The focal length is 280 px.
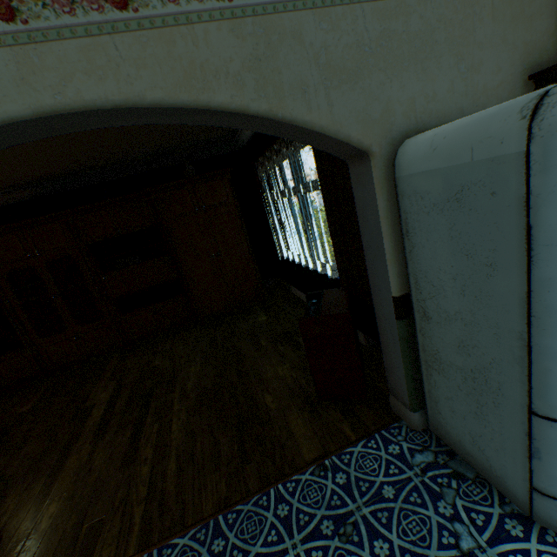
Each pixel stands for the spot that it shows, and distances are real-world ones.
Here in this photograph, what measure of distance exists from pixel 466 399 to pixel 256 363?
244 cm

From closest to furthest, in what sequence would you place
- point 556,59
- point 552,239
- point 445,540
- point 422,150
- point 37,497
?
point 552,239 → point 422,150 → point 445,540 → point 556,59 → point 37,497

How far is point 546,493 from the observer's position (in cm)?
137

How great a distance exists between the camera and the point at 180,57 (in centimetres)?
122

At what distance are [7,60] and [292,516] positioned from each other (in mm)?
2716

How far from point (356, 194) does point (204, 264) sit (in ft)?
12.4

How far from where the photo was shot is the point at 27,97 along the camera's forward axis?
3.59 feet

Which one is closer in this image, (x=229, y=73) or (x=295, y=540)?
(x=229, y=73)

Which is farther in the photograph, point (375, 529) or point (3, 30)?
point (375, 529)

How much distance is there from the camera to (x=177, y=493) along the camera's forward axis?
2.16 meters

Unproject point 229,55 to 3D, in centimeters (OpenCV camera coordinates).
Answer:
(-22, -102, 127)

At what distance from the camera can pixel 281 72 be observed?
1.35m

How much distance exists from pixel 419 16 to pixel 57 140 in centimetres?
382

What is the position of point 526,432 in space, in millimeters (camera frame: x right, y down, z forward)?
(1190, 738, 1339)

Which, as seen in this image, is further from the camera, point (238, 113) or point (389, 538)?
point (389, 538)

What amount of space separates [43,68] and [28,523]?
10.6 ft

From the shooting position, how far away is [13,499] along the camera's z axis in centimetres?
253

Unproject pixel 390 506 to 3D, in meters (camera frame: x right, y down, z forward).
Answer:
(0.68, 1.40, 1.70)

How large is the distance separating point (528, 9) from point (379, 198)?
1463 millimetres

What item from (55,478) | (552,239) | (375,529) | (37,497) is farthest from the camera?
(55,478)

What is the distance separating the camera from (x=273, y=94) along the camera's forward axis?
136cm

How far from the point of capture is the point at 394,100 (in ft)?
5.07

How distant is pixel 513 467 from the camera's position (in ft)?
4.84
